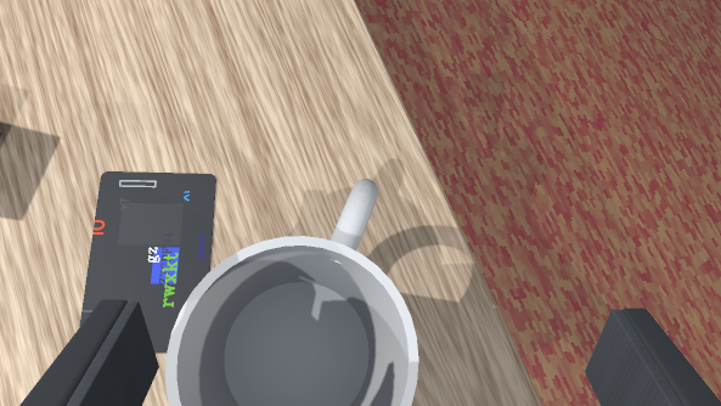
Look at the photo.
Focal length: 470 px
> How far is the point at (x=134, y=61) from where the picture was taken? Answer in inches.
About 10 inches
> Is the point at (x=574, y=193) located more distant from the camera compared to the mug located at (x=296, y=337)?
Yes
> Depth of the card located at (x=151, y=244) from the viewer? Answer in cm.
About 23 centimetres
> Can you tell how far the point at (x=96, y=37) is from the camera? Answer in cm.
About 25 centimetres
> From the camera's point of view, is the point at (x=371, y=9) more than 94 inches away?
No
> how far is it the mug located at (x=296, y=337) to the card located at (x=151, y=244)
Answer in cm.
About 8 centimetres
